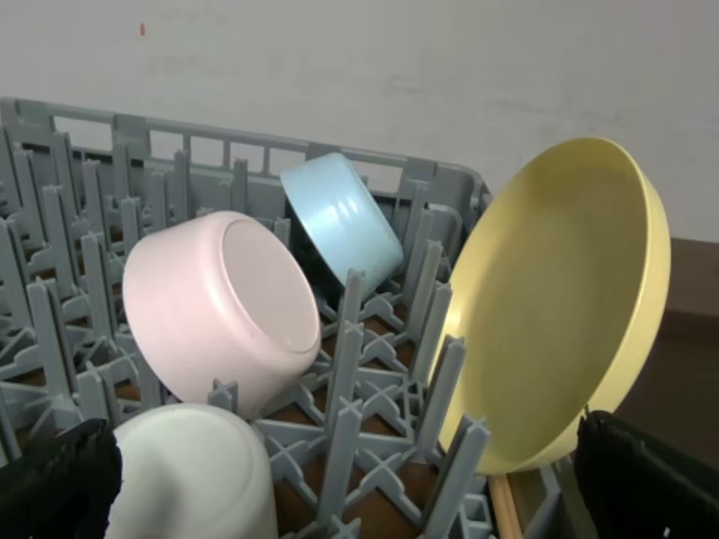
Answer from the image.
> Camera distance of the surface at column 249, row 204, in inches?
19.1 inches
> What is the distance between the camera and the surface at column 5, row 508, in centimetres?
6.3 centimetres
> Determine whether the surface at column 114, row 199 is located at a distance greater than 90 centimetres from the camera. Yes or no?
no
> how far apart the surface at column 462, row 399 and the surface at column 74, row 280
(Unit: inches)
11.8 inches
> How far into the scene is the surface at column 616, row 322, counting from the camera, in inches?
8.0 inches
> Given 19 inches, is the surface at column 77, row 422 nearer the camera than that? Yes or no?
yes
